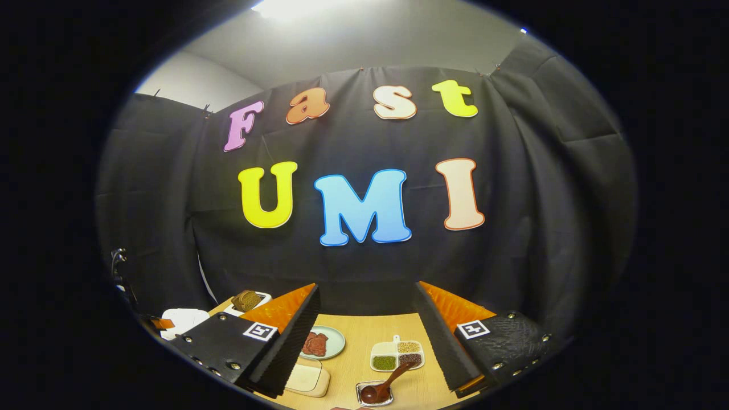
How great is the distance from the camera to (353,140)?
706mm

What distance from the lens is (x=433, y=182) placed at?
667mm

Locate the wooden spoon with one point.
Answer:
(383,385)

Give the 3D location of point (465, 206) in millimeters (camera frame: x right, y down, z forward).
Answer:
(390, -8, 642)

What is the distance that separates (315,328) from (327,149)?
80.6cm

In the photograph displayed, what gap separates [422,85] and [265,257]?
123.2 centimetres

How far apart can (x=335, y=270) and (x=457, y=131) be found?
84.7cm

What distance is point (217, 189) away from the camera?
713 mm

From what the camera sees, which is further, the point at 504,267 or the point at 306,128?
the point at 306,128

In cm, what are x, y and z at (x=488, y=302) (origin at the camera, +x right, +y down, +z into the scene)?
(55.1, 47.7, 58.2)

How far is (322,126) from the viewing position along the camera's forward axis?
2.365ft

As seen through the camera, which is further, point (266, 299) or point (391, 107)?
point (391, 107)

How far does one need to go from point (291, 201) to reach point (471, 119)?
92.8 centimetres

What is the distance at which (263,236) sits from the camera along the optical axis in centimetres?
71.8

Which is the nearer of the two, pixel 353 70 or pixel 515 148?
pixel 515 148

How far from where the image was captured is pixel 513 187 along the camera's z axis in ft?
1.92

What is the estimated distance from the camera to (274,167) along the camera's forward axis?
72.5 centimetres

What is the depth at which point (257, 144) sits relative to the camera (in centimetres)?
73.5
